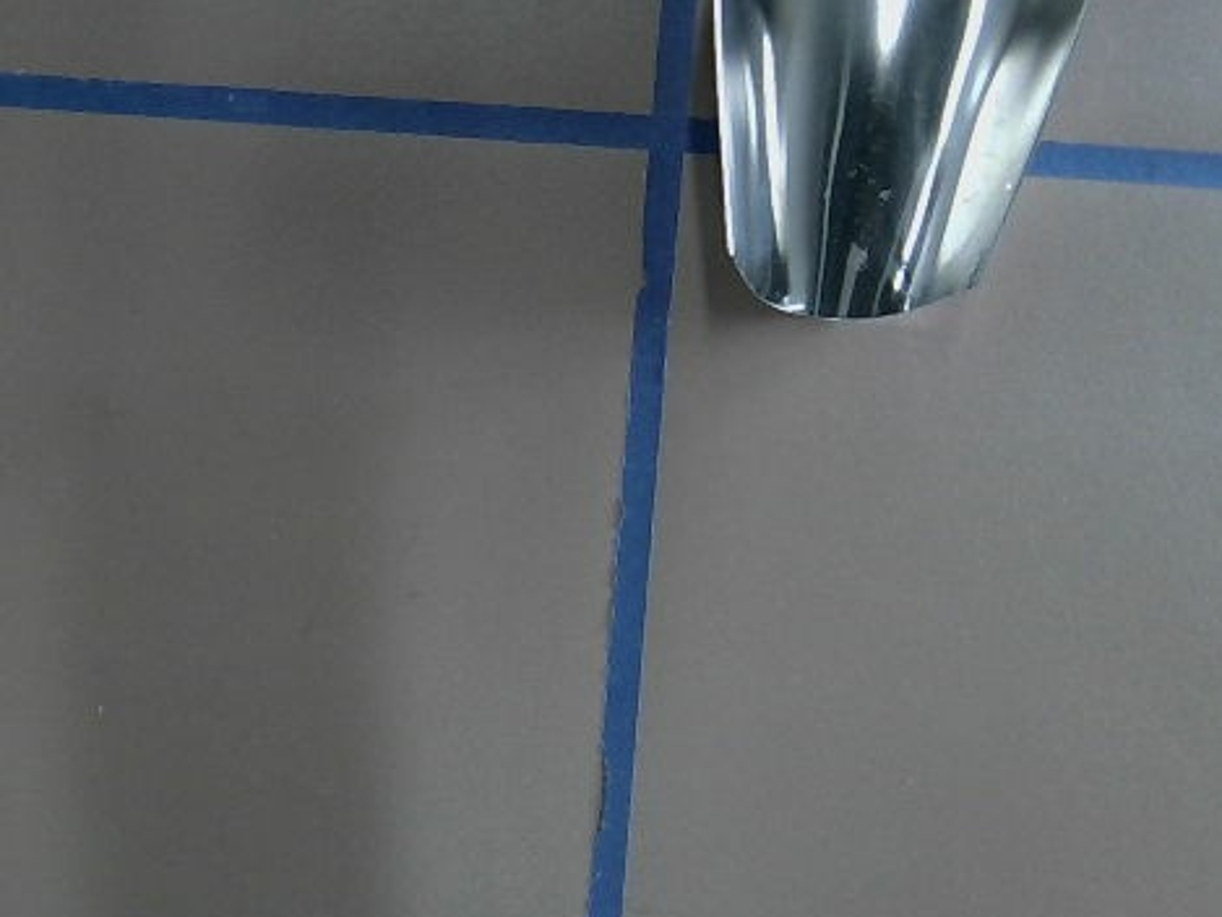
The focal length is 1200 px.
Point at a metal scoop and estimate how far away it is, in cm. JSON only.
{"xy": [910, 24], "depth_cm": 31.1}
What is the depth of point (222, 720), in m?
0.349
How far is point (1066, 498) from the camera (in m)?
0.340
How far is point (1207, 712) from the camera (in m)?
0.340
